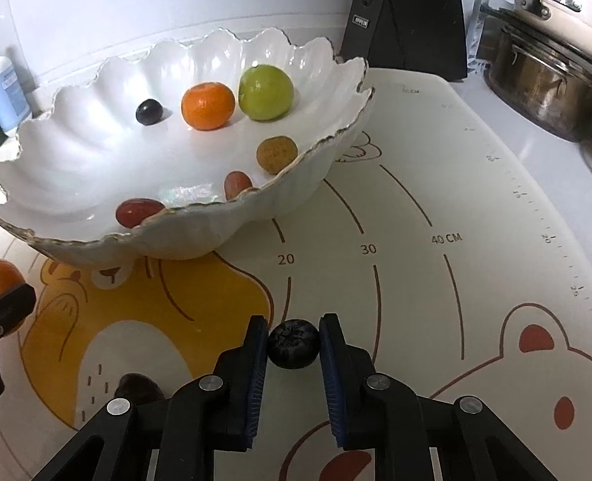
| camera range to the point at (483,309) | 15.3 cm |
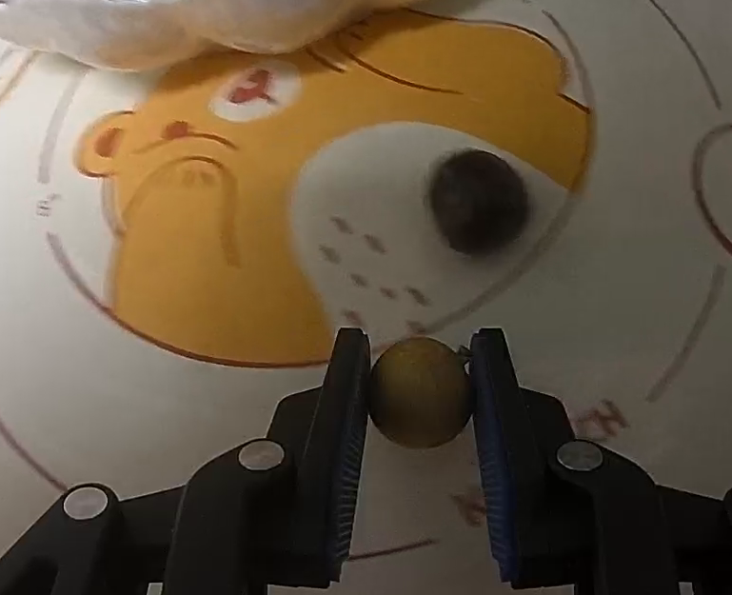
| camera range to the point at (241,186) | 17.1 cm |
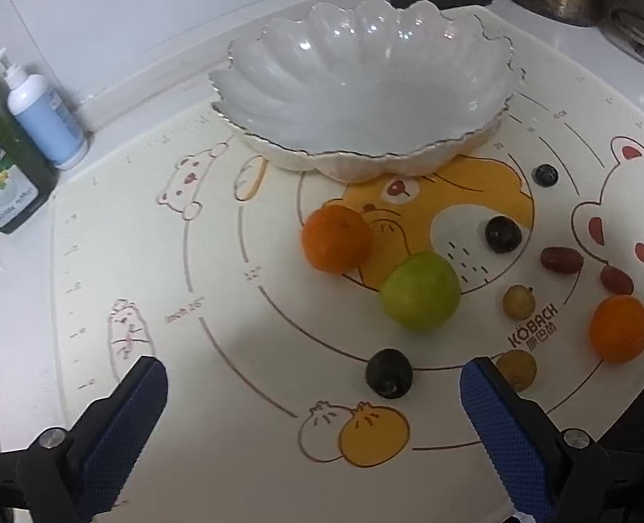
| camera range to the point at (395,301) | 21.0 cm |
